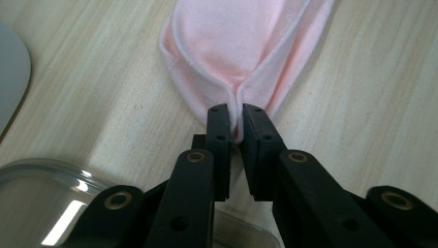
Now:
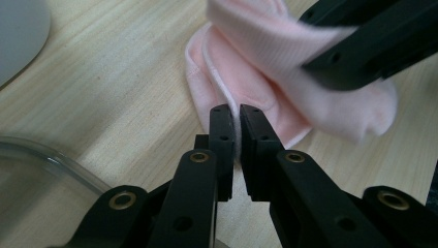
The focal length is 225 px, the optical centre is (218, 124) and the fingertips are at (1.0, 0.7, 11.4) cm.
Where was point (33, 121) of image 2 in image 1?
[42, 141]
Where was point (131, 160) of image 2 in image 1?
[127, 154]
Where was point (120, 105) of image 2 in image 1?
[106, 108]
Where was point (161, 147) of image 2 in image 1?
[151, 136]
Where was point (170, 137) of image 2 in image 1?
[158, 125]
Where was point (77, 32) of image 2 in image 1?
[54, 53]
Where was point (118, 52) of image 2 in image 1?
[92, 59]
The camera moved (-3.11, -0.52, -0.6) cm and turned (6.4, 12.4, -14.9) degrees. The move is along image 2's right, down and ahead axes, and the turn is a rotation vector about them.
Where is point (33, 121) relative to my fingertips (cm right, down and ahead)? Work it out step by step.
Match in image 1: (42, 141)
Lens distortion: small
With the camera's turn undone = (42, 141) rotated by (-6.4, -12.4, 14.9) degrees = (-56, 109)
Shift in x = -56 - 33 = -89 px
Pixels from centre = -56 - 218 = -274 px
Depth = (focal length · move right - pixels from centre · move ahead) / shift = (225 · (-3.11) - (-274) · (-0.6)) / (-89) = (-699.75 - 164.4) / (-89) = -864.15 / (-89) = 9.7 cm
Right of the camera = (x - centre x) · depth / focal length = (33 - 218) · 9.7 / 225 = -8.0 cm
Down from the camera = (y - centre y) · depth / focal length = (121 - 124) · 9.7 / 225 = -0.1 cm
From the fingertips = (right, down, depth) - fingertips = (-8.0, -0.1, 9.7) - (1.0, 0.7, 11.4) = (-9.0, -0.8, -1.7) cm
Between the fingers? no
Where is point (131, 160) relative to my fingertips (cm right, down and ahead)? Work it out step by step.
Match in image 1: (127, 154)
Lens distortion: small
With the camera's turn undone = (127, 154) rotated by (-6.4, -12.4, 14.9) degrees = (53, 150)
Shift in x = 53 - 131 = -78 px
Pixels from centre = 53 - 218 = -165 px
Depth = (focal length · move right - pixels from centre · move ahead) / shift = (225 · (-3.11) - (-165) · (-0.6)) / (-78) = (-699.75 - 99) / (-78) = -798.75 / (-78) = 10.2 cm
Right of the camera = (x - centre x) · depth / focal length = (131 - 218) · 10.2 / 225 = -3.9 cm
Down from the camera = (y - centre y) · depth / focal length = (160 - 124) · 10.2 / 225 = 1.6 cm
From the fingertips = (right, down, depth) - fingertips = (-3.9, 1.6, 10.2) - (1.0, 0.7, 11.4) = (-4.9, 0.9, -1.2) cm
Between the fingers? maybe
